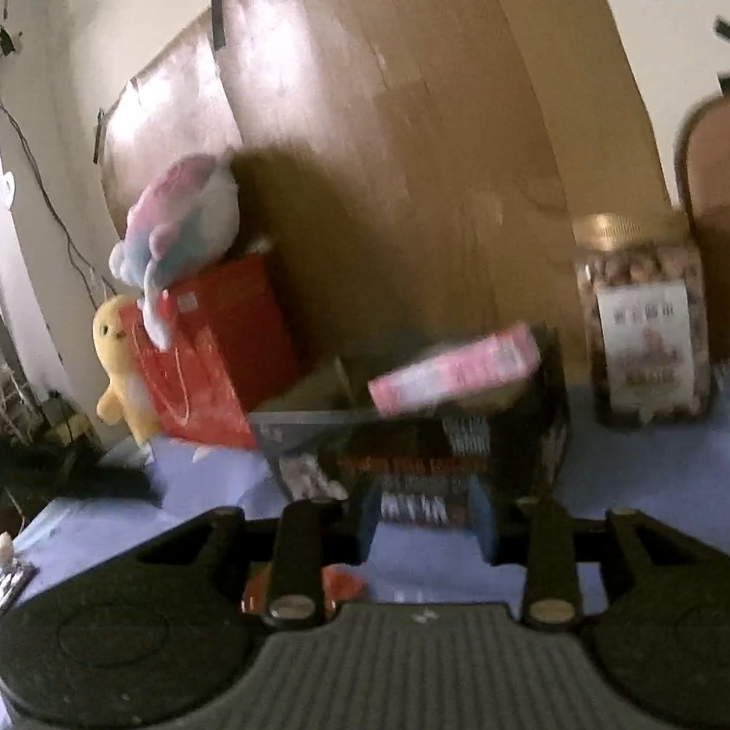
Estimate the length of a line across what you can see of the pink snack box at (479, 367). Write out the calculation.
Physical size: about 10.2 cm
Edge pixels: (374, 405), (537, 347)
Apparent size = sqrt((537 - 374)^2 + (405 - 347)^2) = 173 px
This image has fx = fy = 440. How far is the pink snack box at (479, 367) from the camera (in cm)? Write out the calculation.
Distance from the camera = focal length * physical size / apparent size = 440 * 10.2 / 173 = 25.9 cm
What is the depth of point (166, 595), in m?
0.054
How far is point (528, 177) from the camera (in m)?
0.337
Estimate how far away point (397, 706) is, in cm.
3.8
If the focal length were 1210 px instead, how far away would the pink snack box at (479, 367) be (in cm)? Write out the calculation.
Distance from the camera = focal length * physical size / apparent size = 1210 * 10.2 / 173 = 71.3 cm
